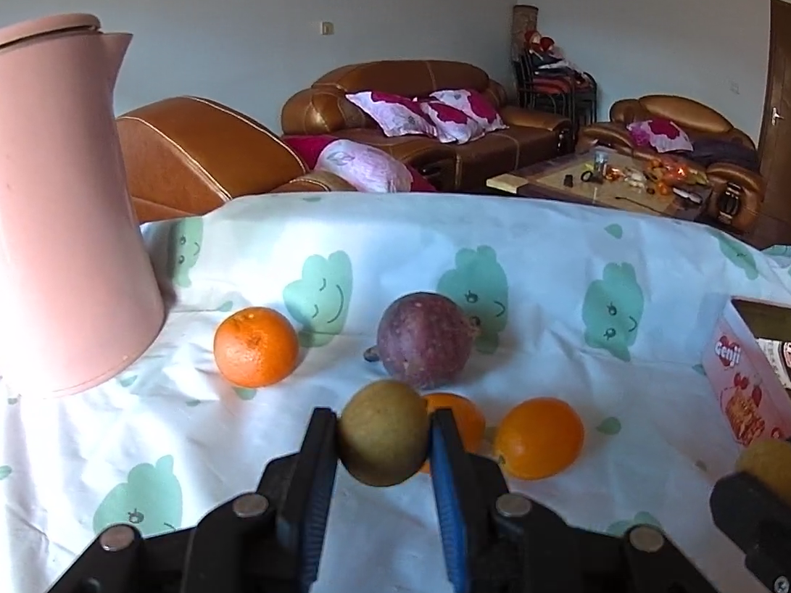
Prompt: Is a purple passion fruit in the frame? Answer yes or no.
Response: Yes.

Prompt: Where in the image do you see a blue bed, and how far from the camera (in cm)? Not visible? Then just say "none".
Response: none

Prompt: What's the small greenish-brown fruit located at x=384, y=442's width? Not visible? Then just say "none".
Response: 2 cm.

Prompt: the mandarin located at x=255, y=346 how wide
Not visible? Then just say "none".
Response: 5 cm.

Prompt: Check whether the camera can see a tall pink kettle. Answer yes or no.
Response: Yes.

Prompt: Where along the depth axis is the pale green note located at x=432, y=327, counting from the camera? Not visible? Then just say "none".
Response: none

